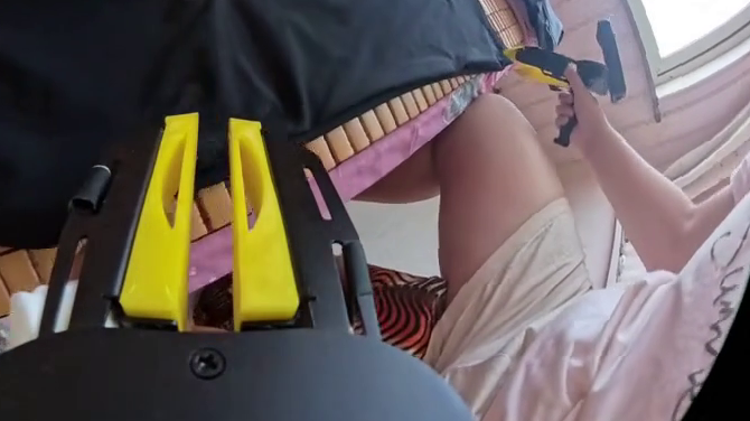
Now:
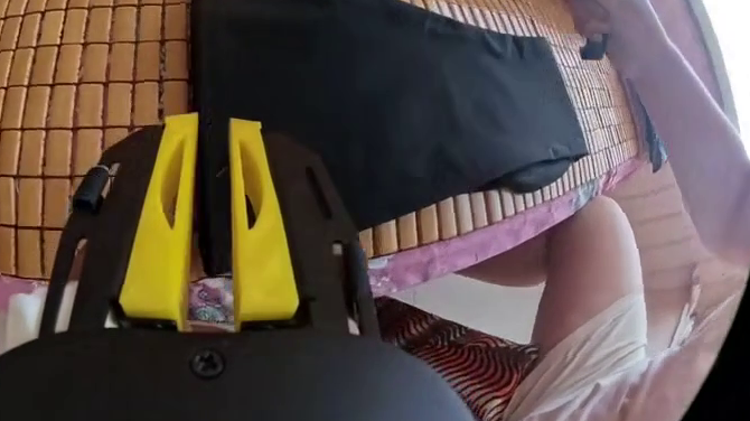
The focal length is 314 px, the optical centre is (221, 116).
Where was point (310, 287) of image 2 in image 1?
on the gripper
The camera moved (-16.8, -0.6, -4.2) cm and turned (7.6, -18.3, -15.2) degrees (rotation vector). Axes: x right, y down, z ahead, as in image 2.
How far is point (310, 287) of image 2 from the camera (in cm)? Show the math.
Match in image 1: it moves with the camera, so can't triangulate
Depth by eye ≈ 6.4 cm
